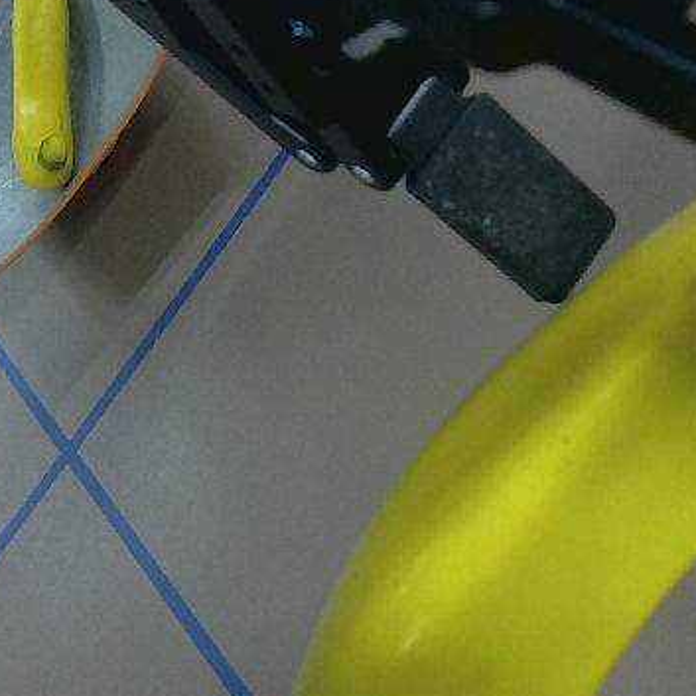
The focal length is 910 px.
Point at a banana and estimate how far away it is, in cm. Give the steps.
Location: (624, 438)
Edge pixels: (446, 424), (656, 607)
Apparent size = sqrt((656 - 446)^2 + (607 - 424)^2) = 279 px
Physical size: about 3.5 cm
Distance = focal length * physical size / apparent size = 910 * 3.5 / 279 = 11.4 cm
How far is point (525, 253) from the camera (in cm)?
14.9
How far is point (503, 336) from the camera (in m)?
0.460
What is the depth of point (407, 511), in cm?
12.4
